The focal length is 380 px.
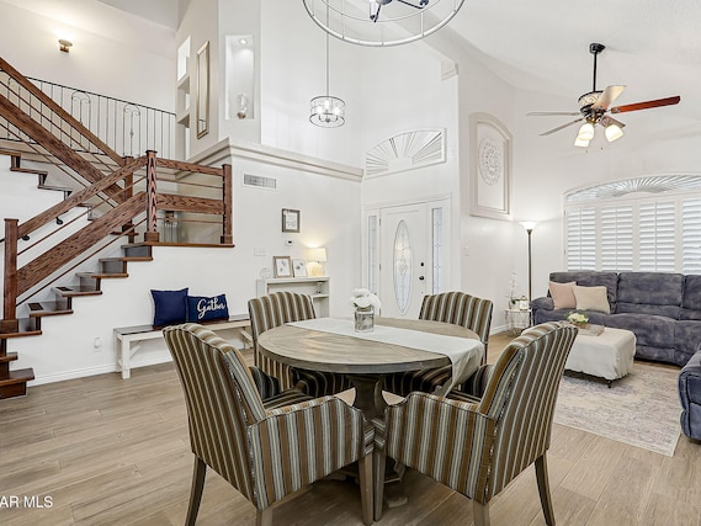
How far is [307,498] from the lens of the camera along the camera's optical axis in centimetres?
195

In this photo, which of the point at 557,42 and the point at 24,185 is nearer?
the point at 557,42

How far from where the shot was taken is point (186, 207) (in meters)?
4.91

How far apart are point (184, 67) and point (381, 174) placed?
13.4 feet

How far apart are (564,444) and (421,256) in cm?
391

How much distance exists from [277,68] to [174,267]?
3.55 m

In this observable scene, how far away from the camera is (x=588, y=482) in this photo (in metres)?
2.06

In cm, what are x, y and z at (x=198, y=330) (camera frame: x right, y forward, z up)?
(-57, 144, -25)

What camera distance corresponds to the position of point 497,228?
6373 millimetres

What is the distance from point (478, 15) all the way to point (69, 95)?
22.6ft

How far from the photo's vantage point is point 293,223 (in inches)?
232

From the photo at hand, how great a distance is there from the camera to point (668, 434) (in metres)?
2.58

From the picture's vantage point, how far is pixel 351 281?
662cm

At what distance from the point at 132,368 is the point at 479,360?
388cm

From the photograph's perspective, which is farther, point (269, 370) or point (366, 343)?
point (269, 370)

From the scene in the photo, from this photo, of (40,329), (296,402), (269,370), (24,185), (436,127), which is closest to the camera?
(296,402)

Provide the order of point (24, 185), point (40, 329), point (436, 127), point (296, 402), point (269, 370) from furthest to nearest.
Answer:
1. point (436, 127)
2. point (24, 185)
3. point (40, 329)
4. point (269, 370)
5. point (296, 402)

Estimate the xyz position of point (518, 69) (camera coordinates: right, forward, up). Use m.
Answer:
(2.48, 5.54, 2.86)

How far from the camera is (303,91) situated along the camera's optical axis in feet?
20.8

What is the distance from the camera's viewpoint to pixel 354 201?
672 centimetres

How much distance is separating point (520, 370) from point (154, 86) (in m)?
8.75

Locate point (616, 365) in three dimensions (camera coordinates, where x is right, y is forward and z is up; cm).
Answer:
(244, 341, -94)
